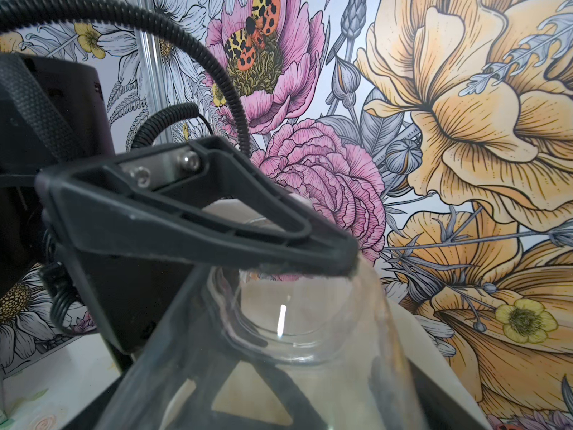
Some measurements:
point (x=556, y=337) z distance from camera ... 339 millimeters.
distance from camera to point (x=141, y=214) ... 59 millimeters.
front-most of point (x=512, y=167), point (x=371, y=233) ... Point (x=512, y=167).
